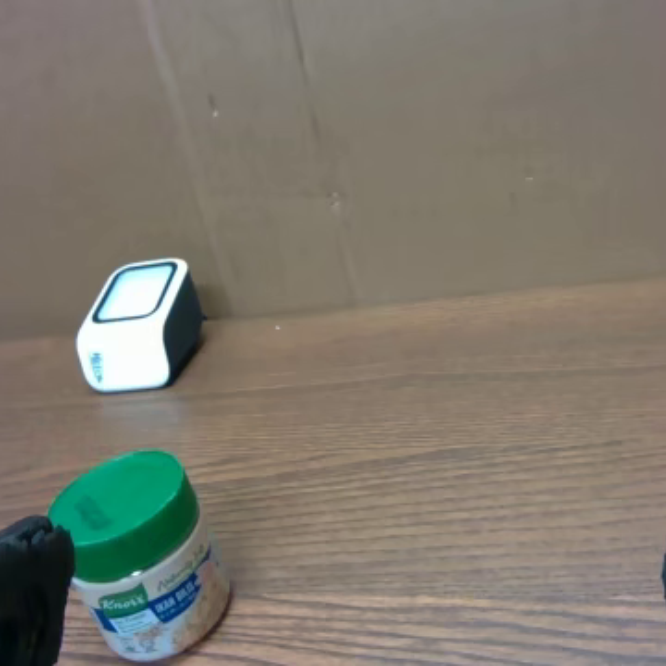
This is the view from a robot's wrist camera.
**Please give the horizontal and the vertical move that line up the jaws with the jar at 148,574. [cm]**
left: 10.6, then down: 14.3

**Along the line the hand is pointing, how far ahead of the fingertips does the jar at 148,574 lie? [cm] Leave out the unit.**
12.9

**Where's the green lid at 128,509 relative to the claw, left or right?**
left

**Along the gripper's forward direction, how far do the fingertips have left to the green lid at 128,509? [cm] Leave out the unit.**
14.6

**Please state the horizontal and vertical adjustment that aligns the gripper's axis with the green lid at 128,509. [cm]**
left: 11.8, then down: 12.0

